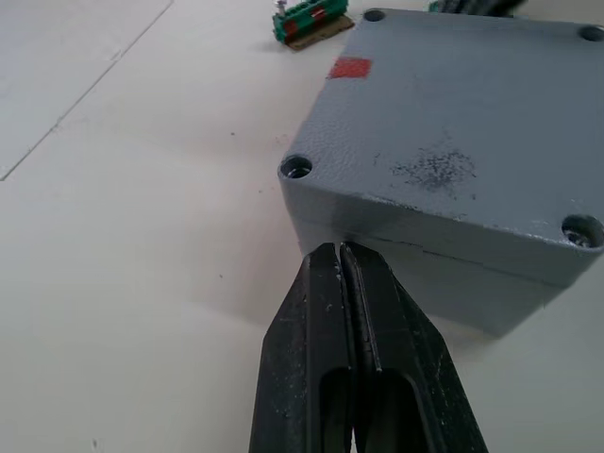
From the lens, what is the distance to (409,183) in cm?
8.1

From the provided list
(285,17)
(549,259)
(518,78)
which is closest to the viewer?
(549,259)

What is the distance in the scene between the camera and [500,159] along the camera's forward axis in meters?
0.082

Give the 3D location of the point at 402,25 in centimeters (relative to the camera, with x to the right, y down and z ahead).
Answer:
(3.1, -6.2, 11.5)

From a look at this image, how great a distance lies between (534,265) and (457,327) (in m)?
0.046

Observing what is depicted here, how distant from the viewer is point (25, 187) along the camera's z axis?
18.9 centimetres

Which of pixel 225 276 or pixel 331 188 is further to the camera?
pixel 225 276

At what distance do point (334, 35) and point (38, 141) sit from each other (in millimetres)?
180

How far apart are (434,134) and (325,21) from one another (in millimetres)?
167

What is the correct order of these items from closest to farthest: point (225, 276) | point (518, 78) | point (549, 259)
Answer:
1. point (549, 259)
2. point (518, 78)
3. point (225, 276)

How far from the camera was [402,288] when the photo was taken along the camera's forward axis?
3.06 inches

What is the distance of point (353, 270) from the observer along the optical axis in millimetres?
85

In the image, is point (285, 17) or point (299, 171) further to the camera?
point (285, 17)

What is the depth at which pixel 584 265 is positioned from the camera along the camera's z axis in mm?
73

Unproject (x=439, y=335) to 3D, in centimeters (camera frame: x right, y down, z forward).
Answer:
(2.5, 2.0, 6.7)

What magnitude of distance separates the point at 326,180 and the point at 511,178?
0.130 ft

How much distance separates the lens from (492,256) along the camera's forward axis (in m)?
0.080

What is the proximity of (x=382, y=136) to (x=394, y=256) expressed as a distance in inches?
1.18

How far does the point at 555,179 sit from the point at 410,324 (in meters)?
0.044

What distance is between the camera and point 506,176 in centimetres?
7.9

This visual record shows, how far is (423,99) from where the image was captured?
9.6cm

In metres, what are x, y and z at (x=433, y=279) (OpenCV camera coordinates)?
(0.034, 0.015, 0.097)
